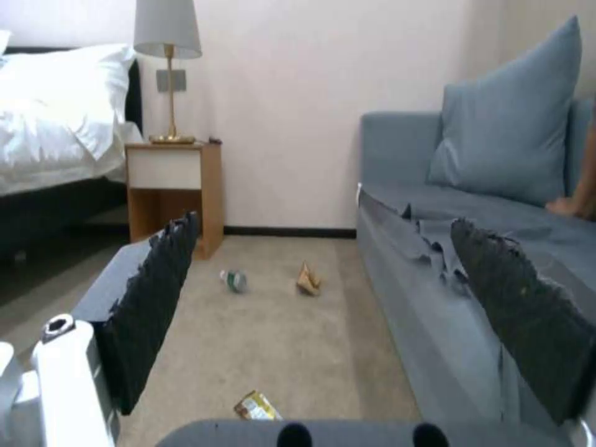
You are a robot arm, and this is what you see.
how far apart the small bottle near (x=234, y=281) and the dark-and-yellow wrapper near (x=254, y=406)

Roughly 56 cm

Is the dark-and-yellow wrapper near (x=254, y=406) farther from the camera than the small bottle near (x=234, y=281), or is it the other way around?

The small bottle

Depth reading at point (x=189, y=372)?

Roughly 84 cm

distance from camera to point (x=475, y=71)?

Roughly 173 cm

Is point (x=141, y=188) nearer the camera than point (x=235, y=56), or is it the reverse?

Point (x=141, y=188)

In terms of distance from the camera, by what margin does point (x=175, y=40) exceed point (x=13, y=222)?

Roughly 43 cm

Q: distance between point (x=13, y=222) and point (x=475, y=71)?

Roughly 221 cm

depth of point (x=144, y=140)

Roughly 184 cm

